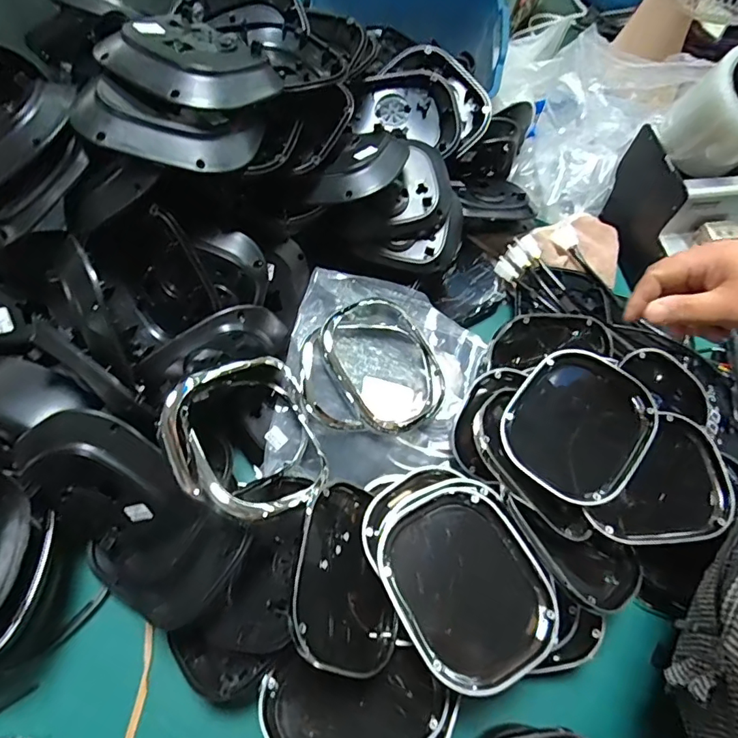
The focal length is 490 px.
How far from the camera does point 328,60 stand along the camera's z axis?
49.1 centimetres

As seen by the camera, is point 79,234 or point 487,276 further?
point 487,276

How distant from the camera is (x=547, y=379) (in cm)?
48.7

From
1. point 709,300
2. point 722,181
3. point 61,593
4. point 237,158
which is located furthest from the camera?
point 722,181

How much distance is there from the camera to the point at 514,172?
0.71m

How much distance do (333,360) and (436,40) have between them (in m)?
0.68

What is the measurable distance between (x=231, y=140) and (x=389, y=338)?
244 millimetres

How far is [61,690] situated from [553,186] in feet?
2.59

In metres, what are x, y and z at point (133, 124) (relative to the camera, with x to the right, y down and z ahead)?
(-0.179, -0.186, 0.372)

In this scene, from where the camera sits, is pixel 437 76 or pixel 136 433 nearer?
pixel 136 433

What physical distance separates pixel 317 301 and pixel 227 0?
1.155 feet

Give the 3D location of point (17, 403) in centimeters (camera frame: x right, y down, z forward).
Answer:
(-29.5, 2.9, 41.1)

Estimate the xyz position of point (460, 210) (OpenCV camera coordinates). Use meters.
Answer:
(0.108, -0.188, 0.580)

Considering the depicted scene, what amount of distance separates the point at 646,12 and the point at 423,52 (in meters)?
0.37

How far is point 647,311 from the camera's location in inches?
15.22

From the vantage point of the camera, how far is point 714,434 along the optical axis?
0.55 meters

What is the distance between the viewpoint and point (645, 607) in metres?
0.49

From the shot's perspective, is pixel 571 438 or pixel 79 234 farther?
pixel 571 438

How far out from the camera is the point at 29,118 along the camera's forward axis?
1.270ft

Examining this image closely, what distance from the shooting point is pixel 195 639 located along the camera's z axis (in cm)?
41.8

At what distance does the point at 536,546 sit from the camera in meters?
0.41

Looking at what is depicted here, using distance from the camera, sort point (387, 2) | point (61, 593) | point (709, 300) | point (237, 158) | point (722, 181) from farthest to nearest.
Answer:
point (387, 2) → point (722, 181) → point (61, 593) → point (237, 158) → point (709, 300)

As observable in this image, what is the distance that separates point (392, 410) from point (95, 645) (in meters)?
0.35
